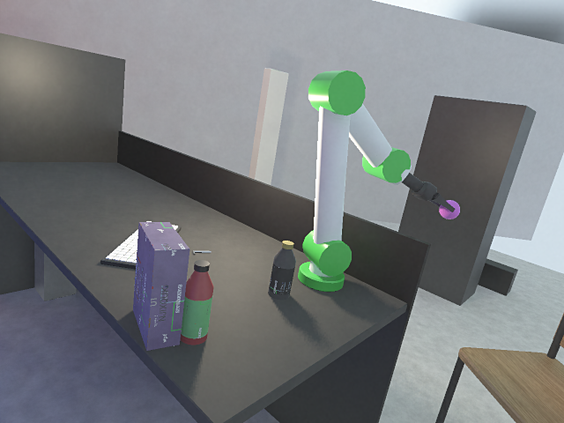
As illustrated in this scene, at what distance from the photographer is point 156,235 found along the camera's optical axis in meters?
0.736

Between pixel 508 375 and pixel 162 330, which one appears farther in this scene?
pixel 508 375

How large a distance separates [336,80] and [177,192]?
1172 mm

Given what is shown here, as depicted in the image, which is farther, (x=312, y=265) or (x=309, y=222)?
(x=309, y=222)

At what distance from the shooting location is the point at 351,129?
104.0 centimetres

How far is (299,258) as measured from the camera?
4.272ft

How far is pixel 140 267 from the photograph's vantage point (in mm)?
775

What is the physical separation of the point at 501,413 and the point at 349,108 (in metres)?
1.738

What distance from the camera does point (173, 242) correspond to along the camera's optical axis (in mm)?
716

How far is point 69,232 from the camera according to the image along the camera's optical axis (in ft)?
3.915

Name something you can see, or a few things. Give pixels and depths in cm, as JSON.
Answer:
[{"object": "bottle", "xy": [282, 272], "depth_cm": 98.2}, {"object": "box", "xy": [159, 284], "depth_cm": 69.5}]

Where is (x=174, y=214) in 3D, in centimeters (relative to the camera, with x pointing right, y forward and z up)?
(-44.0, 152.9, -1.3)

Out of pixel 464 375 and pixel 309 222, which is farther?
pixel 464 375

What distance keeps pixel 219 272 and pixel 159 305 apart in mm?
392

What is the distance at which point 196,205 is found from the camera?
66.81 inches

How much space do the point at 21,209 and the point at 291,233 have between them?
0.953m

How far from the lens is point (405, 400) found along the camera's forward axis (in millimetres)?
1775

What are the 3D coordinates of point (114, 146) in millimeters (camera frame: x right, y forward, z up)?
(-1004, 2242, 388)
